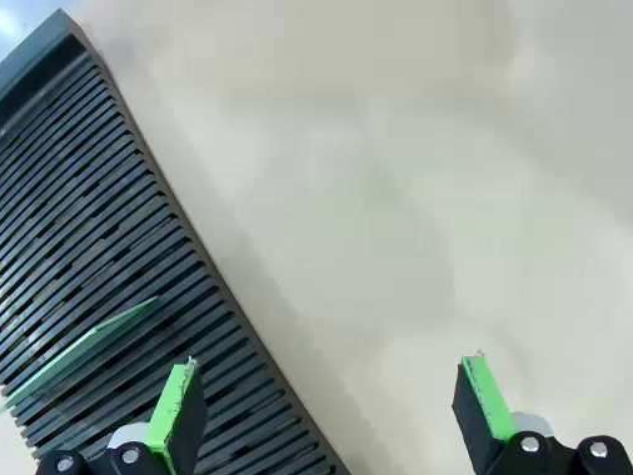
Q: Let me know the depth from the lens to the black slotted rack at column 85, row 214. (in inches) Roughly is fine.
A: 10
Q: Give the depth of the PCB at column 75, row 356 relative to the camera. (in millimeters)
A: 233
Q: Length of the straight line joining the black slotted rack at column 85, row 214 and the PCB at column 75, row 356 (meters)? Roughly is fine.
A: 0.08
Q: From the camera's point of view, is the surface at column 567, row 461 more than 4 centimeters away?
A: Yes
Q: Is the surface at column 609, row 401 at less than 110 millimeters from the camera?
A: No
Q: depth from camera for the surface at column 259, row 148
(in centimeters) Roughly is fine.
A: 26
